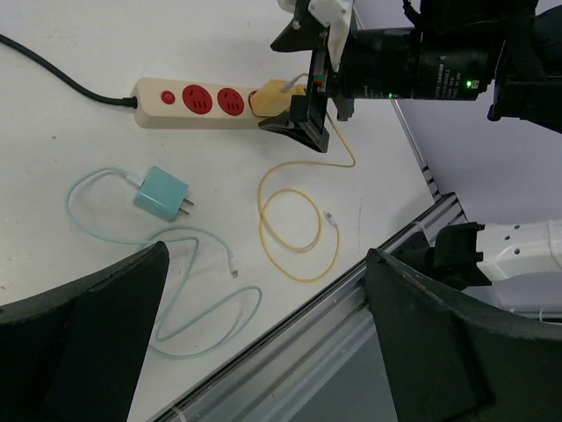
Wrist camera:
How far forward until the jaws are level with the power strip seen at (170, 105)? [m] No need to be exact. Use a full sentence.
The along-axis distance from the fingertips to the power strip seen at (170, 105) works out to 0.25 meters.
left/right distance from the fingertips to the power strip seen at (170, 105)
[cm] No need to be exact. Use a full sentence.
The sideways correction needed to align the end effector with the power strip seen at (170, 105) is 12 centimeters to the left.
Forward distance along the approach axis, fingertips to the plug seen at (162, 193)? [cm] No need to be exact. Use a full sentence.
The forward distance from the fingertips along the gripper's axis to the plug seen at (162, 193) is 16 centimeters.
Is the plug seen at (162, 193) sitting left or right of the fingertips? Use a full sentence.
To line up with the plug seen at (162, 193), the gripper must shift left.
